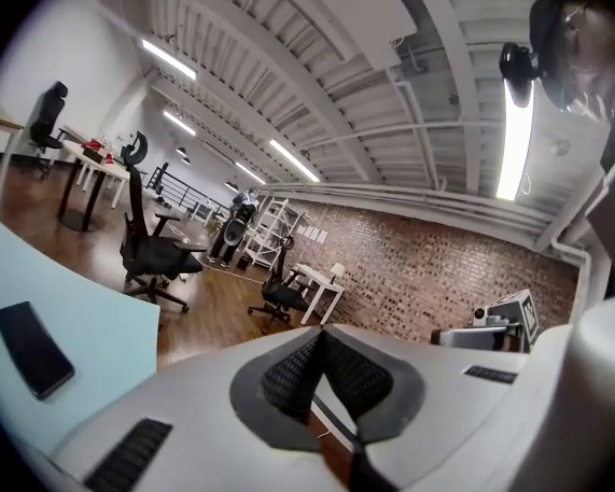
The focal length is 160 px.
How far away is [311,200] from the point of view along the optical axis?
450.2 centimetres

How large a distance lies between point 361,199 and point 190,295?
11.008 ft

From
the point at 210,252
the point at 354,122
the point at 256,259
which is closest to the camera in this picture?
the point at 354,122

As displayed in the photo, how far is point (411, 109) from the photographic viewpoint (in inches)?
41.59

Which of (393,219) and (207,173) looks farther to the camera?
(207,173)

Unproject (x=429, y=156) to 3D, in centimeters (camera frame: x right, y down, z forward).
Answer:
(142.6, -106.9, 146.3)

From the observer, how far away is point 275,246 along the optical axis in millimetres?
4682

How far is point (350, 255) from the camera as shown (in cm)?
294.9

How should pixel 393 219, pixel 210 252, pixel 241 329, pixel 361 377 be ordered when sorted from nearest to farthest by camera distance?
pixel 361 377 < pixel 241 329 < pixel 393 219 < pixel 210 252

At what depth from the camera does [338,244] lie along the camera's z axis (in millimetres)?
3256

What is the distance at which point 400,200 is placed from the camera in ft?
7.84

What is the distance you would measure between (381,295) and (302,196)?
12.379 feet

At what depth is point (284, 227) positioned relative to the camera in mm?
4778

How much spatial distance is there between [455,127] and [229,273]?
3840 mm

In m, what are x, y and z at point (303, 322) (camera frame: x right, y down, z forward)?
(-0.077, 1.182, 2.372)

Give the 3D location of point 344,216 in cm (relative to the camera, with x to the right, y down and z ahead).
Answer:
(80.4, -64.4, 346.5)

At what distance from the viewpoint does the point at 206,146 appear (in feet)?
14.58

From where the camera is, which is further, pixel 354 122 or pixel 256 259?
pixel 256 259

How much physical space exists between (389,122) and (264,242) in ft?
12.21

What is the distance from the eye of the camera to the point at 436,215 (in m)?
2.06

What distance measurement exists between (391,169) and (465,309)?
2.43 metres

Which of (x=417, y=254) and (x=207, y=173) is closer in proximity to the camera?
(x=417, y=254)

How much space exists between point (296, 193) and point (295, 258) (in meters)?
2.37
